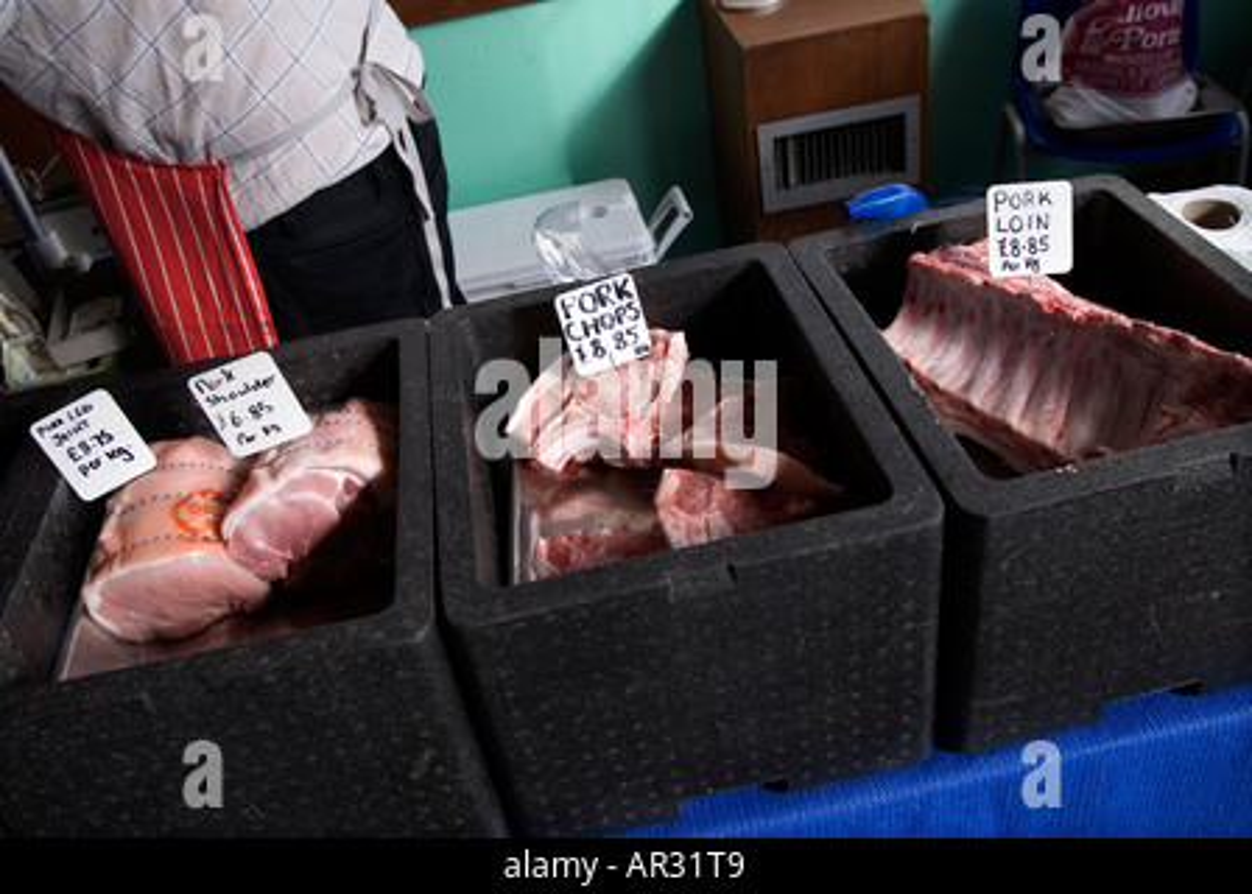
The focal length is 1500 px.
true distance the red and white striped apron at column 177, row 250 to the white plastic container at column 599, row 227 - 0.72 meters
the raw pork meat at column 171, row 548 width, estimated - 0.16 meters
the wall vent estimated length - 0.29 meters
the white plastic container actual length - 0.40 meters
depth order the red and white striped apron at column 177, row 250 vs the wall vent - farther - the wall vent
